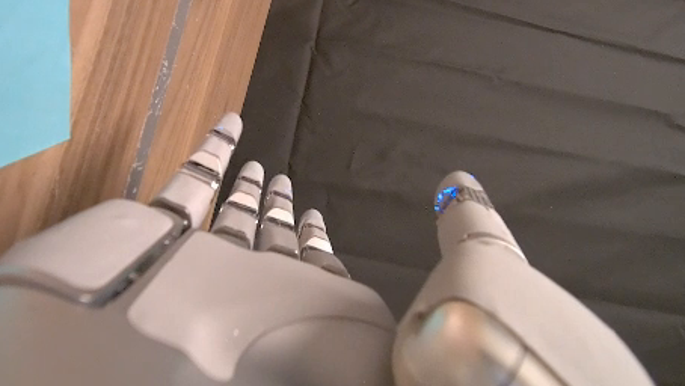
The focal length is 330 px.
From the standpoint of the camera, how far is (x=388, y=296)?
0.49 meters

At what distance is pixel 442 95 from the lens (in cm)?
49.7

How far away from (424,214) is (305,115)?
21.2cm

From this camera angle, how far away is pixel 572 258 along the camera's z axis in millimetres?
549

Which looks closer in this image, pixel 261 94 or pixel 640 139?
pixel 261 94

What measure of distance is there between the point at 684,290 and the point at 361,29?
0.60 metres

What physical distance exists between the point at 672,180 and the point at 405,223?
0.42m

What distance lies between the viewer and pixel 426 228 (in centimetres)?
49.7

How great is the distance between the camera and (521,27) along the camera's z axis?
1.710ft

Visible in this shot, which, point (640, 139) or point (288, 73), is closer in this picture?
point (288, 73)

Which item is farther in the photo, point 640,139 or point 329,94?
point 640,139

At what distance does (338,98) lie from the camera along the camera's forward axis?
463 millimetres

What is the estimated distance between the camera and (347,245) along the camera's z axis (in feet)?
1.55

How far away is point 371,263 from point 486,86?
0.29 m

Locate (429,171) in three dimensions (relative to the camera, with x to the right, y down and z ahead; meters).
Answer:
(0.118, -0.030, 0.496)

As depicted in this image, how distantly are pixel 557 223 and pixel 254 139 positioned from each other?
452 mm

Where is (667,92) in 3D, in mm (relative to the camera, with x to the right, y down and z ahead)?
(480, -143, 575)

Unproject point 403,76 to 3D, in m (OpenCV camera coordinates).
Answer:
(0.083, -0.154, 0.483)

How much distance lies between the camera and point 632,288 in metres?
0.57

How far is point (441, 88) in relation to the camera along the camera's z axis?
0.50m

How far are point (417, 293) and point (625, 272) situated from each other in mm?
318
